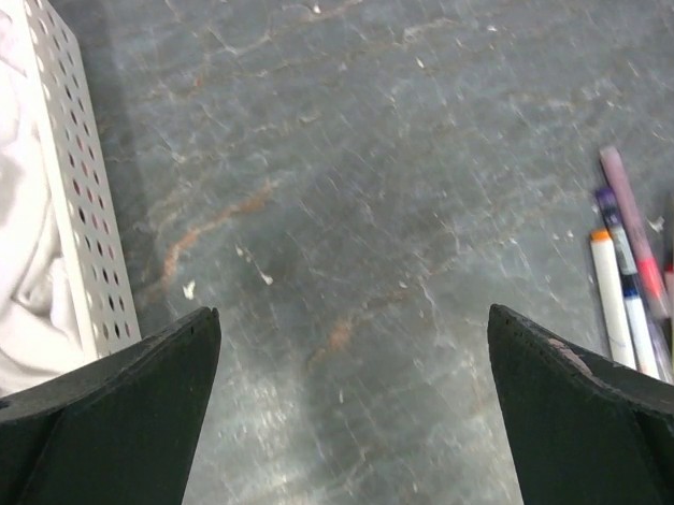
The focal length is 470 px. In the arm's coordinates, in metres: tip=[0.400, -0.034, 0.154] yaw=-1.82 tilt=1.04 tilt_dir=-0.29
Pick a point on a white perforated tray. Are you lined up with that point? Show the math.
White perforated tray: pixel (67, 129)
Spot straight below the gripper: (337, 325)
Error right in the picture ≈ -0.142 m
Error up in the picture ≈ 0.099 m
Picture right, in the arm's axes = (cos(yaw), sin(yaw)) = (cos(-1.82), sin(-1.82)) = (-0.247, -0.969)
Picture up, in the arm's axes = (-sin(yaw), cos(yaw)) = (0.969, -0.247)
Move = error right × picture right + error up × picture up = -0.142 × (-0.247, -0.969) + 0.099 × (0.969, -0.247) = (0.131, 0.113) m
New position = tip + move = (0.400, -0.034) + (0.131, 0.113) = (0.531, 0.079) m
Distance to move = √(0.131² + 0.113²) = 0.173 m
Lined up (within 0.02 m)? 0.173 ≥ 0.02, so no
